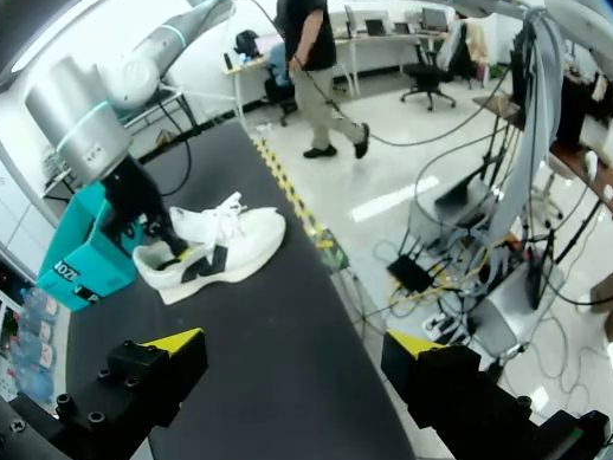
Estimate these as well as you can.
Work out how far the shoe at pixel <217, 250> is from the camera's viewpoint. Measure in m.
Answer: 0.398
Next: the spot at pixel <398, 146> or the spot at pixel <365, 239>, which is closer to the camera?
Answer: spot at pixel <365, 239>
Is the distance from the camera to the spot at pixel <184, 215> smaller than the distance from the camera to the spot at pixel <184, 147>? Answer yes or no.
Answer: Yes
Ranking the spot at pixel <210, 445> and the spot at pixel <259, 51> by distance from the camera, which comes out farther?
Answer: spot at pixel <259, 51>
